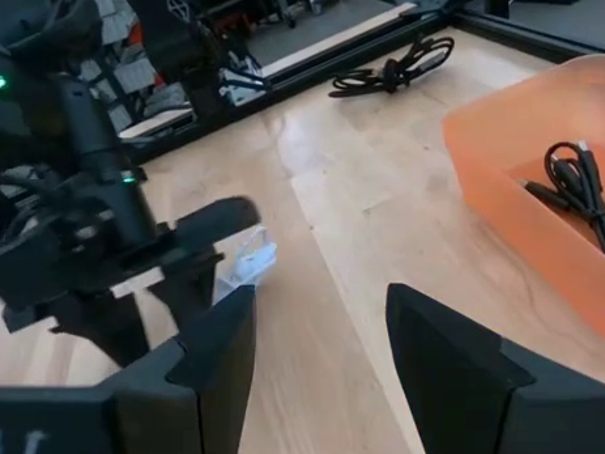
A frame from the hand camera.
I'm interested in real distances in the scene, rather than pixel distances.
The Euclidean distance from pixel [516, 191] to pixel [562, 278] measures 5.5 cm.
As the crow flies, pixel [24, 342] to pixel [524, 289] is 43.5 cm.
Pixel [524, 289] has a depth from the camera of 26.9 cm.
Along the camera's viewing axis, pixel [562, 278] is 24.3 cm out.
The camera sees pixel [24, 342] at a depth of 39.4 cm.
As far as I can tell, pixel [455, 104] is 45.7 cm from the camera.
